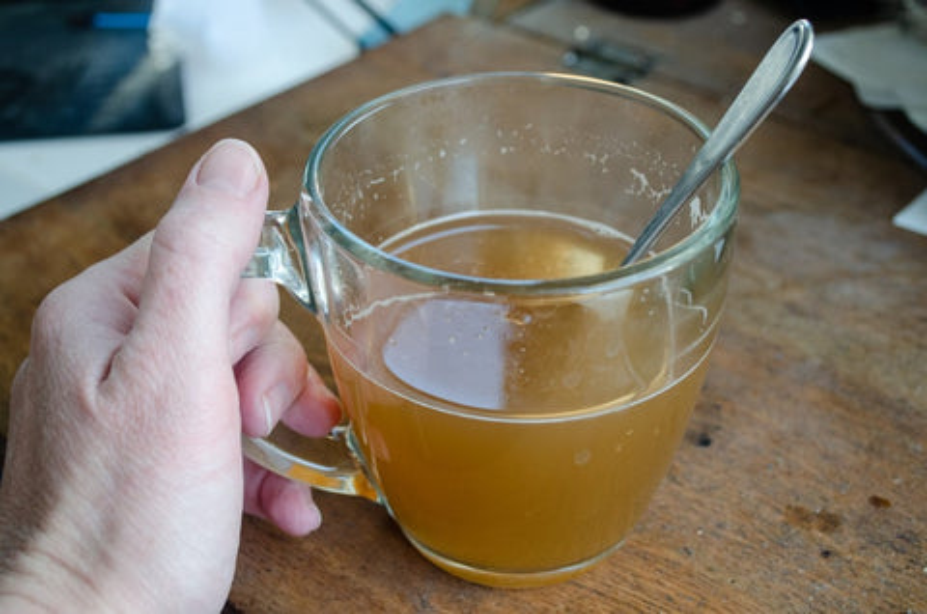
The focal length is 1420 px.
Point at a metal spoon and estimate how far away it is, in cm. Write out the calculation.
Pixel: (734, 126)
Edges: (624, 265), (810, 24)
Size in the image = sqrt((810 - 624)**2 + (265 - 24)**2) = 304 px
True size ~ 6.3 cm
Depth = focal length * true size / size in the image = 1420 * 6.3 / 304 = 29.4 cm
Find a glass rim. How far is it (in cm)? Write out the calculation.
Pixel: (503, 284)
Edges: (306, 188), (734, 203)
Size in the image = sqrt((734 - 306)**2 + (203 - 188)**2) = 428 px
True size ~ 8.3 cm
Depth = focal length * true size / size in the image = 1420 * 8.3 / 428 = 27.5 cm
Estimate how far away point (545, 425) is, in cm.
28.3
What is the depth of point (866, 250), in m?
0.423
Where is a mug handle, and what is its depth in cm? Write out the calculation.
Pixel: (327, 448)
Edges: (273, 213), (323, 487)
Size in the image = sqrt((323 - 273)**2 + (487 - 213)**2) = 279 px
True size ~ 6.4 cm
Depth = focal length * true size / size in the image = 1420 * 6.4 / 279 = 32.6 cm
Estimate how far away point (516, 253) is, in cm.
35.0
